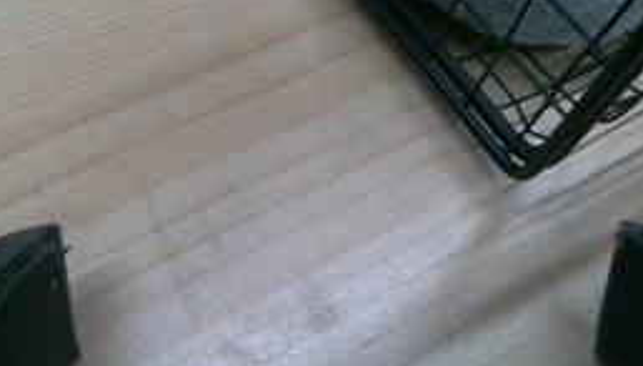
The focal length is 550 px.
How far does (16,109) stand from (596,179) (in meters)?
0.127

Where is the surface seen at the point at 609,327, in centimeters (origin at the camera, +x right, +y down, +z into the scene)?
(4.9, 2.5, 9.4)

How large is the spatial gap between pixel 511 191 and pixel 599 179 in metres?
0.019

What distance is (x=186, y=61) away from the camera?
0.127 meters

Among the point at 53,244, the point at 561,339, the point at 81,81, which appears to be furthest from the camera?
the point at 81,81

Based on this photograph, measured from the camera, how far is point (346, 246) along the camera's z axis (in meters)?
0.107

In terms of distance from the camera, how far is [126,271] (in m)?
0.101

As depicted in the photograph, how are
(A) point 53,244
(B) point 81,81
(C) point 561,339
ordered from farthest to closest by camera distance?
1. (B) point 81,81
2. (C) point 561,339
3. (A) point 53,244

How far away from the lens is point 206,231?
0.107m

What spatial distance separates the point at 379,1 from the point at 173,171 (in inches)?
2.45

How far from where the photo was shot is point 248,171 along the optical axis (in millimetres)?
114

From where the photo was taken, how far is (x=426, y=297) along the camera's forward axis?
0.104 metres

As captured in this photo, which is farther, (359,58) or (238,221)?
(359,58)

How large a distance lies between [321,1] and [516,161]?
2.46 inches

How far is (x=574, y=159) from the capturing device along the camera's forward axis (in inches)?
4.76

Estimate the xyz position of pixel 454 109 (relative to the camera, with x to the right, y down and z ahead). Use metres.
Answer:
(0.028, -0.015, 0.119)

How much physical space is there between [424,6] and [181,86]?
5.9 cm

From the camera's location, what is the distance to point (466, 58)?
12.9 centimetres

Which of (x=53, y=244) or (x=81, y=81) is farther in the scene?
(x=81, y=81)

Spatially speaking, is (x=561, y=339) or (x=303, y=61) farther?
(x=303, y=61)

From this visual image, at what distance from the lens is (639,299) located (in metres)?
0.083

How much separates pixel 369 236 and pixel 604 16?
0.065 meters

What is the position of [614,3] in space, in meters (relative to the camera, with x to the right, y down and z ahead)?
(0.057, -0.035, 0.113)
